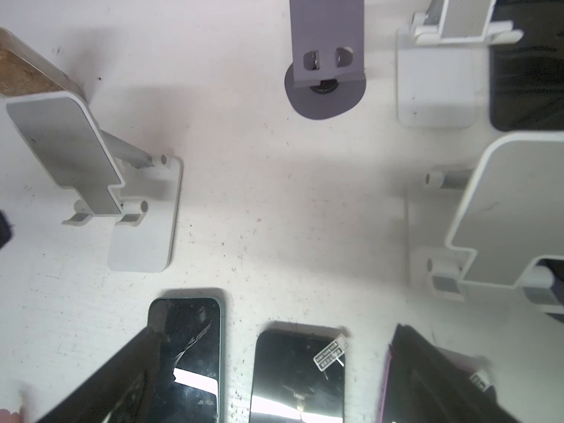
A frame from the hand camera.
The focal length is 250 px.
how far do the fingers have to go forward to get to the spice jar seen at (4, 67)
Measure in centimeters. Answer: 21.2 centimeters
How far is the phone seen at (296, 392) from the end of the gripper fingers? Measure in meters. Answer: 0.142 meters
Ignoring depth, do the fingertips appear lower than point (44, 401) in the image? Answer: no
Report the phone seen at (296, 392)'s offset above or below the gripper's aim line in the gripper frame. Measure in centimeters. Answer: down 13.2 centimeters
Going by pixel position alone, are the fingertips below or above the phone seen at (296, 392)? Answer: above
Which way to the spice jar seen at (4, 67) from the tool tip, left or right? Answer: left
